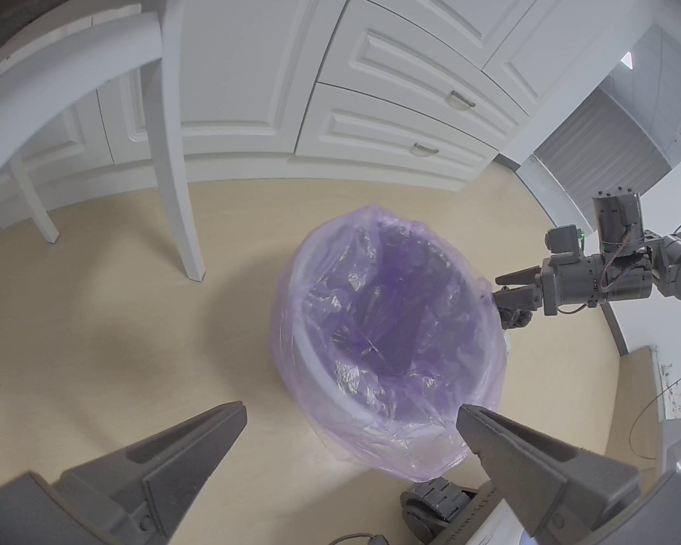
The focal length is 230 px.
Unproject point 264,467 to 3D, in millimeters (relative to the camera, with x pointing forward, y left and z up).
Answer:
(269, 116, -285)

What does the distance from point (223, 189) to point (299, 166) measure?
199 millimetres

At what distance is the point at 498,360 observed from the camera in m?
0.204

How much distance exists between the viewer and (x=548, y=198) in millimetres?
2045

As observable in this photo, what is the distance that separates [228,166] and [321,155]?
22.9 cm

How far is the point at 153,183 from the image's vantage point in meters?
0.441

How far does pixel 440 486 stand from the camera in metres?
0.243

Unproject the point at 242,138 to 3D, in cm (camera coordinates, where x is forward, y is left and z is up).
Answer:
(44.8, 21.0, 28.8)

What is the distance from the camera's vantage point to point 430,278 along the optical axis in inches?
10.97

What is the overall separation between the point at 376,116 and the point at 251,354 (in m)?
0.587

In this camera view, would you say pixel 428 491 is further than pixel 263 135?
No

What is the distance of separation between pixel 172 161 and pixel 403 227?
25.8 centimetres

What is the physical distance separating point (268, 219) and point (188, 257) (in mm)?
222

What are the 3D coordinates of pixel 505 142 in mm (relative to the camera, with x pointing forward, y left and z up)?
(725, -628, 519)

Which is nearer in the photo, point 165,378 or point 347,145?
point 165,378

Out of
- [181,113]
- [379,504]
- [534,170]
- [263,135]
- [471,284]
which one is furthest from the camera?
[534,170]

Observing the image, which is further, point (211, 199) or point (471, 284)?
point (211, 199)

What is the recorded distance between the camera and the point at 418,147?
64.9cm

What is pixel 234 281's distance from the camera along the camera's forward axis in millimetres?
414

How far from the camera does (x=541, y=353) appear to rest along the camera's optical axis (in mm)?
635

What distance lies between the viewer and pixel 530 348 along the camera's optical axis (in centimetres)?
62.5

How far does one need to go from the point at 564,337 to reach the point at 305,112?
128.5 cm

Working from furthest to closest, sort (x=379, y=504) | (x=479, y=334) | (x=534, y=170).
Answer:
(x=534, y=170)
(x=379, y=504)
(x=479, y=334)
